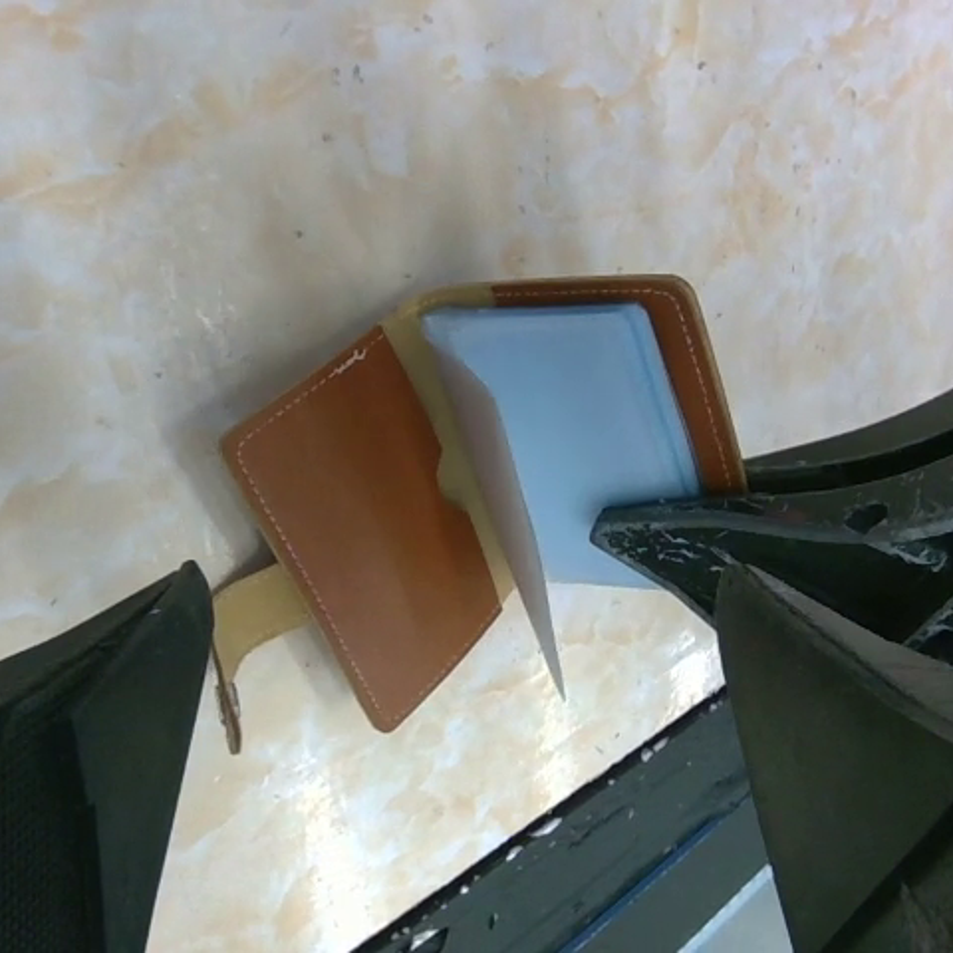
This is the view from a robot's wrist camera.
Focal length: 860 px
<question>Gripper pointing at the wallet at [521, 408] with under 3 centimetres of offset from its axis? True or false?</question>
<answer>false</answer>
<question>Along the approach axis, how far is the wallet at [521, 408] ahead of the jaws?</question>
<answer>The wallet at [521, 408] is 8 centimetres ahead.</answer>
